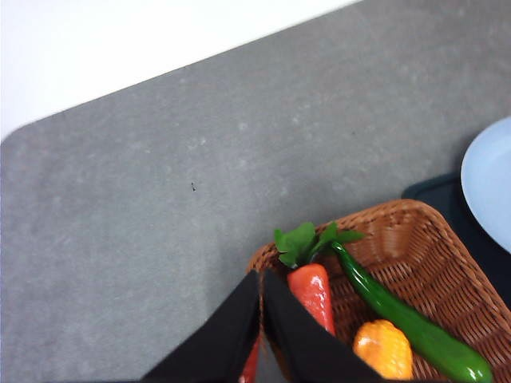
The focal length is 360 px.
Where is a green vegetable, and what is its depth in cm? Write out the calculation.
Position in the image: (300, 243)
Opposite edges: (278, 250), (359, 232)
Apparent span = sqrt((359 - 278)**2 + (250 - 232)**2) = 83 px
Real span ~ 8.1 cm
Depth = focal length * real span / apparent span = 360 * 8.1 / 83 = 35.1 cm
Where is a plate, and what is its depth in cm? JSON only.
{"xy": [487, 159], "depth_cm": 42.9}
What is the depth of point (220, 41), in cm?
68.1
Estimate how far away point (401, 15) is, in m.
0.639
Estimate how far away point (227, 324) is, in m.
0.088
